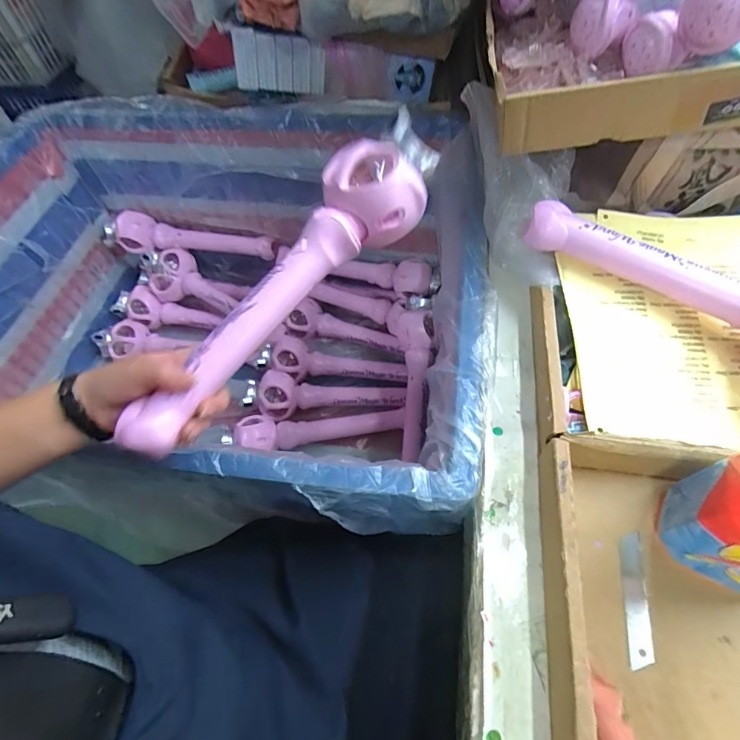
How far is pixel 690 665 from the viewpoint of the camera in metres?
0.322

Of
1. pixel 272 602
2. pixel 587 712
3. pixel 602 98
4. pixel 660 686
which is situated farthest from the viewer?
pixel 272 602

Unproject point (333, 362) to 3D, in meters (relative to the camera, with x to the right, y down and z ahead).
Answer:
(-0.074, -0.014, 0.873)

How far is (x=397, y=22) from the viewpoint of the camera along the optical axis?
2.011 feet

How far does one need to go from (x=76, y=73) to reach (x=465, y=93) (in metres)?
1.452

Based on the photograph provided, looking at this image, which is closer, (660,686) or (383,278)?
(660,686)

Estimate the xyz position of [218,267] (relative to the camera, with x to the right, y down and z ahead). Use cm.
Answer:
(-34.2, -23.0, 98.0)

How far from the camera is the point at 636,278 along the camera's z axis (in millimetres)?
441

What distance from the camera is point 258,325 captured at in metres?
0.369

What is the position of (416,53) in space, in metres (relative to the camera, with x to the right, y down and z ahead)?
(0.073, -0.499, 0.685)

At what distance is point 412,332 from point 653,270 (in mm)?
434

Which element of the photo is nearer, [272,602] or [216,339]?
[216,339]

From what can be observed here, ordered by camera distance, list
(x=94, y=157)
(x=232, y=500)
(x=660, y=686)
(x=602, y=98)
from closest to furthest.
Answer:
(x=660, y=686) < (x=602, y=98) < (x=232, y=500) < (x=94, y=157)

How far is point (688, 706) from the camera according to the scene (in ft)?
1.019

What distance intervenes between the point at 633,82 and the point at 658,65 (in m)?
0.045

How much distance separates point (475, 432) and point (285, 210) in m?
0.637

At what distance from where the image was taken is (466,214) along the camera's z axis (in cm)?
57.5

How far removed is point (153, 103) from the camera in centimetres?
71.6

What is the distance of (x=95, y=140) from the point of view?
769 mm

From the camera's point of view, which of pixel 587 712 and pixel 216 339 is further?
pixel 216 339

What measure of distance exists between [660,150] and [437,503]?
0.422 m

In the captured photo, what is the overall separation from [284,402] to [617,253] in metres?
0.591

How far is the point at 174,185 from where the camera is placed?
838mm
